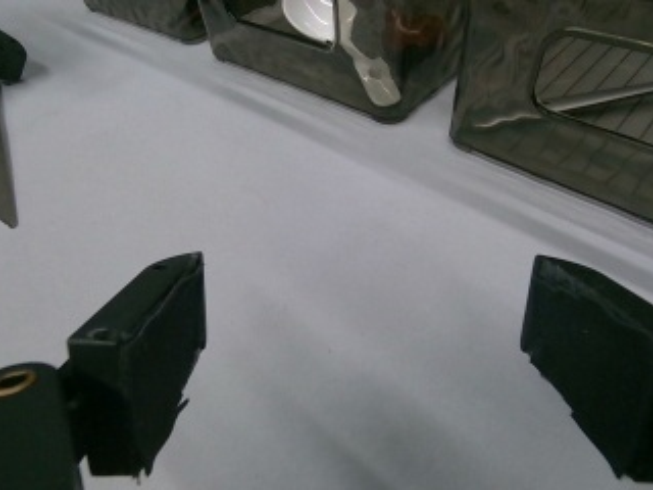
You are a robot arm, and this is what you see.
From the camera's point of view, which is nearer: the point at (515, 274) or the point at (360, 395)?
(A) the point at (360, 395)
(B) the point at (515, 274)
A
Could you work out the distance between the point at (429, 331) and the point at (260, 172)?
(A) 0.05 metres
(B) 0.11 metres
B
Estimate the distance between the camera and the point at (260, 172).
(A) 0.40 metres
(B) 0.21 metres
B
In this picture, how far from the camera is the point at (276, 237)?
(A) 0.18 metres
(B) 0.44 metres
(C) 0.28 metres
A
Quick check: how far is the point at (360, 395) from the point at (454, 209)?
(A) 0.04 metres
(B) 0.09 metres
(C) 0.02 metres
B
